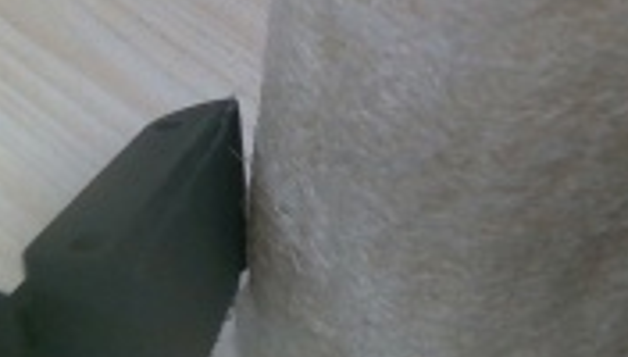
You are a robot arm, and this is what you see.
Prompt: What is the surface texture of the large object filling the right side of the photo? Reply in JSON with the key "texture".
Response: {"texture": "fuzzy"}

Prompt: What's the range from the camera to the point at (561, 251)? [centimetres] No need to be exact. Reply in plain English.
Response: I'd say 8 cm.

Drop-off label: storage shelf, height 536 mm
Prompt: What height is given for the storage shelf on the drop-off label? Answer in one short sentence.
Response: The storage shelf's height is given as 536 mm.

Prompt: I'd like the distance from the camera to the beige fuzzy roll at (522, 169). [centimetres] No need to be exact. Reply in plain English.
Response: About 7 cm from the camera.

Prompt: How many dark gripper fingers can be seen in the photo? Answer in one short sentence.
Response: One dark gripper finger can be seen.

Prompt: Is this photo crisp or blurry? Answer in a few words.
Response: Blurry and soft

Prompt: distance camera the point at (604, 326)
[centimetres] No need to be exact. Reply in plain English.
Response: About 8 cm from the camera.

Prompt: how far is it the point at (465, 94) to the beige fuzzy roll at (522, 169)
[centimetres] No need to be exact. Reply in plain English.
Response: Roughly 1 cm.

